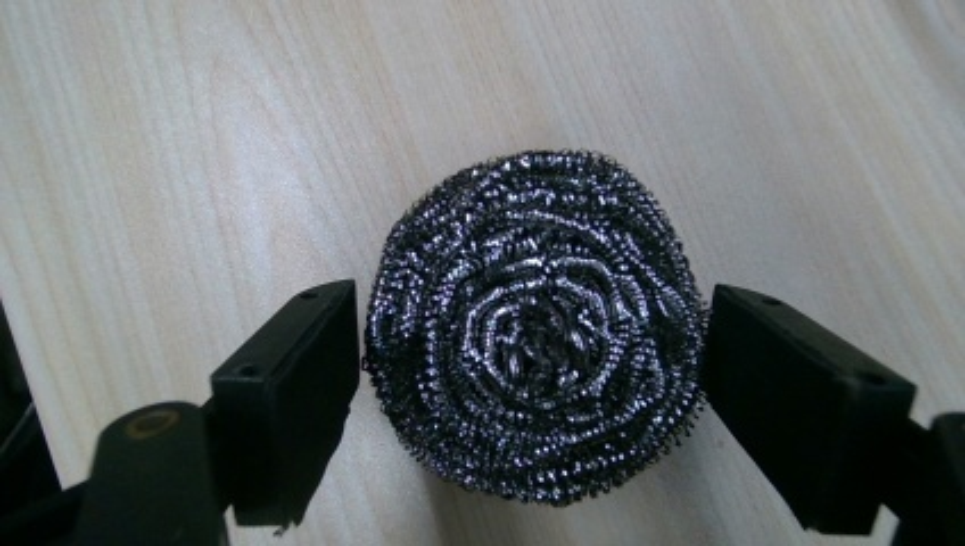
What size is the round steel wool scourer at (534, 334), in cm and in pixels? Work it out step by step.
True size ≈ 5.6 cm
Opposite edges: (467, 168), (597, 491)
Size in the image = √((597 − 467)² + (491 − 168)²) = 348 px
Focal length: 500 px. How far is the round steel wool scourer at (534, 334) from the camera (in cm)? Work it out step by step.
Depth = focal length × true size / size in the image = 500 × 5.6 / 348 = 8.0 cm
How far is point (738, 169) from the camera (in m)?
0.113
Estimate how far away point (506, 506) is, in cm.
11.2
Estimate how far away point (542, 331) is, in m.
0.075
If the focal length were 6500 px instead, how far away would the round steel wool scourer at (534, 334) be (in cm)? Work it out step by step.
Depth = focal length × true size / size in the image = 6500 × 5.6 / 348 = 104.6 cm
